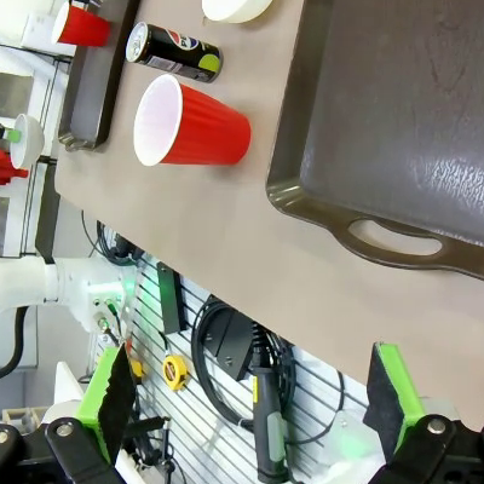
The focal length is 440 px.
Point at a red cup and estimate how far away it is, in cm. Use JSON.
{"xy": [183, 126], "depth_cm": 42.1}
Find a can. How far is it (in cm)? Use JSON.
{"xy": [163, 50], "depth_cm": 49.6}
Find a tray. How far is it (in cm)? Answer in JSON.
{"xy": [444, 93], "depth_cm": 31.2}
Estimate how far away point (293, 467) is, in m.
0.59
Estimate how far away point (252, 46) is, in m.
0.50
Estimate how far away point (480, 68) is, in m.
0.29
